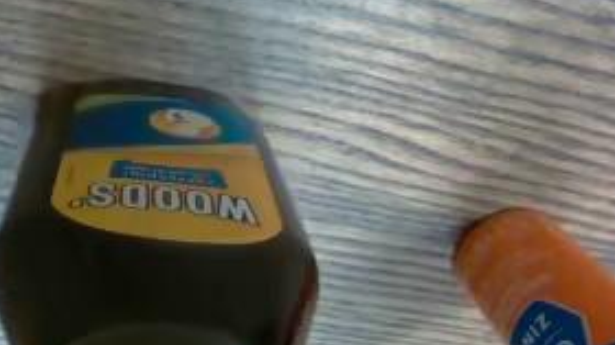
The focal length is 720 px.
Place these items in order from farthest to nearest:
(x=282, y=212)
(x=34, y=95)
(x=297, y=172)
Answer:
1. (x=297, y=172)
2. (x=34, y=95)
3. (x=282, y=212)

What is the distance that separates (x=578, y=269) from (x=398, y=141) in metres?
0.047

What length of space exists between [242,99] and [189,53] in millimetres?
16

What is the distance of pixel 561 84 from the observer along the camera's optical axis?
0.578 ft

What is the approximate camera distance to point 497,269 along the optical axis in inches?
6.98

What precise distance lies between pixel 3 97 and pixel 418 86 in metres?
0.091

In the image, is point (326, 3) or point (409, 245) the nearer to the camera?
point (326, 3)

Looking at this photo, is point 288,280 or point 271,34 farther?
point 271,34

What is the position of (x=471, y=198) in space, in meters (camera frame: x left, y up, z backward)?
(-0.039, -0.007, -0.185)

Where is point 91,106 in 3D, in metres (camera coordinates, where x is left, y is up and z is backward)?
(0.044, 0.014, -0.142)

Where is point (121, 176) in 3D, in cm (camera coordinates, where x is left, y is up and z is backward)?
(3.0, -0.1, -11.3)

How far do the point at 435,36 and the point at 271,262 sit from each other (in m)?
0.079

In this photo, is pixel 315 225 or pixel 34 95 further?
pixel 315 225

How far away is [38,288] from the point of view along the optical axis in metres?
0.095

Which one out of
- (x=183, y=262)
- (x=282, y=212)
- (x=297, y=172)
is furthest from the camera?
(x=297, y=172)

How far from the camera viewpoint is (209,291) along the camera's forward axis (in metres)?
0.095

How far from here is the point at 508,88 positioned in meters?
0.173

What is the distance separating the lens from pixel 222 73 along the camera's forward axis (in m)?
0.155

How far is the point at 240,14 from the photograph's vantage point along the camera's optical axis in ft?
0.493

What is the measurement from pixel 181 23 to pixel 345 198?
2.31 inches

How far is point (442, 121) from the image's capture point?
17.3 cm

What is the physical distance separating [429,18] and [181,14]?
0.173ft

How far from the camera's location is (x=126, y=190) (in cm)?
11.0
